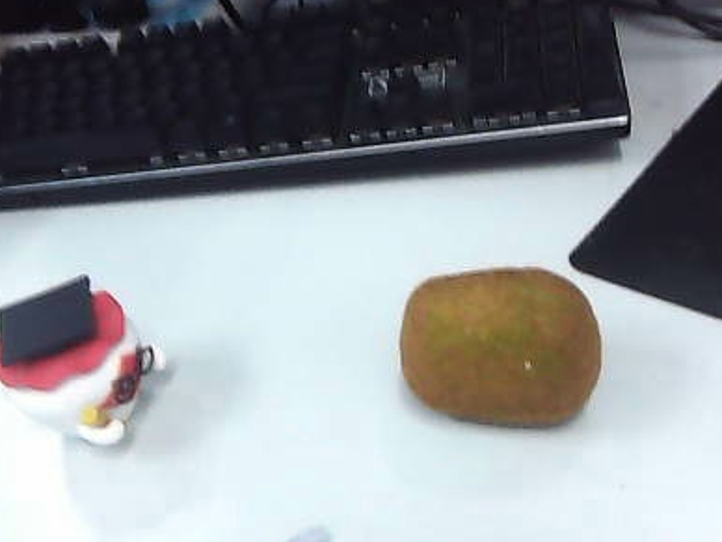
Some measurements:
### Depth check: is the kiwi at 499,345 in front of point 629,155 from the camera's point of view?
Yes

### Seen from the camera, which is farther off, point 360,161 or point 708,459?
Checking point 360,161 against point 708,459, the farther from the camera turns out to be point 360,161.

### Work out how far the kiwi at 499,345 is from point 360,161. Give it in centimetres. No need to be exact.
The actual distance between the kiwi at 499,345 and point 360,161 is close to 18 cm.

